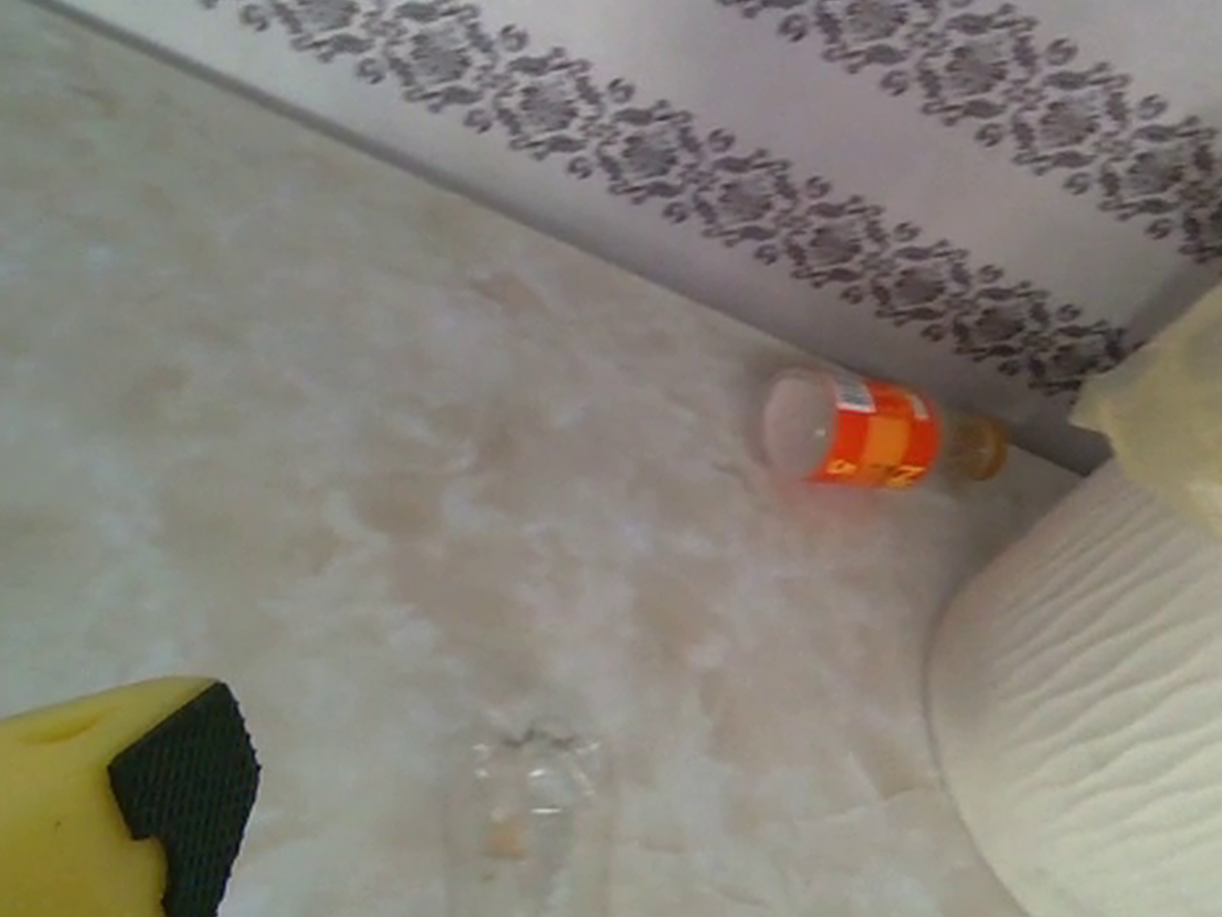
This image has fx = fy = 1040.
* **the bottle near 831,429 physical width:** 55 mm
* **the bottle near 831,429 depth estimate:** 526 mm
